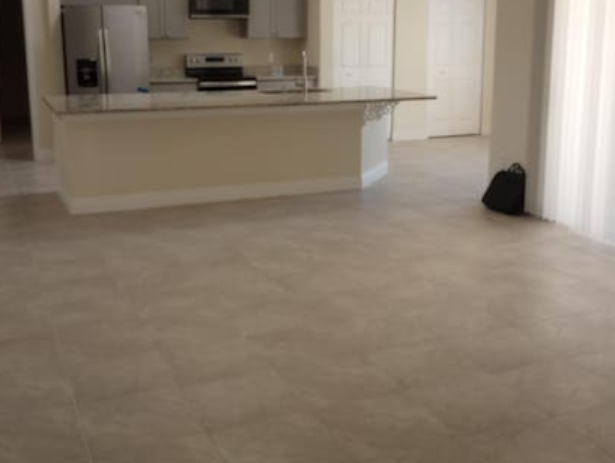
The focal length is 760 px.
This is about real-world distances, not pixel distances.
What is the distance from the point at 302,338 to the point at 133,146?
2922 millimetres

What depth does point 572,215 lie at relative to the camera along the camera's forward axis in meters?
5.55

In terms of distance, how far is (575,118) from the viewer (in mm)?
5358

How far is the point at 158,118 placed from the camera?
599cm

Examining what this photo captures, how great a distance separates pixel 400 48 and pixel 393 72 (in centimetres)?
31

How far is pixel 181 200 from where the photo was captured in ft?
20.6

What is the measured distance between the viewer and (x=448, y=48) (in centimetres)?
962

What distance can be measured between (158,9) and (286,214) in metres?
3.68

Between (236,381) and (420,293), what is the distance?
4.59 feet

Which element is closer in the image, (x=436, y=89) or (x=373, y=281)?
(x=373, y=281)

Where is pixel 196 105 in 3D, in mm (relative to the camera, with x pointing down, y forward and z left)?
(-957, 5786, 848)

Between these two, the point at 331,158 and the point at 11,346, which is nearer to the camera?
the point at 11,346

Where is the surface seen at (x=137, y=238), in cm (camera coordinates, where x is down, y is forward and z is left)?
(4, 535, 118)

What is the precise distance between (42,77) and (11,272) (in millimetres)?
4065

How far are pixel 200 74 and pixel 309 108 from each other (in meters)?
2.90

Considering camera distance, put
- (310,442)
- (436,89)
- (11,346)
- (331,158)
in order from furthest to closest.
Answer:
(436,89)
(331,158)
(11,346)
(310,442)

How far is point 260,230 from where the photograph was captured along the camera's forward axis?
18.2ft

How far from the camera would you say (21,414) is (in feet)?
9.93

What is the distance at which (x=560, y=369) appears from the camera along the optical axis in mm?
3381

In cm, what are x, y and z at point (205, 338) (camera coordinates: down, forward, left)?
(51, 371, 49)

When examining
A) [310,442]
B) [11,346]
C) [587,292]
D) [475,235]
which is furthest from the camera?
[475,235]

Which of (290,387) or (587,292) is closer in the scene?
(290,387)

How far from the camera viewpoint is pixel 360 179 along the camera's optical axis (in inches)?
271
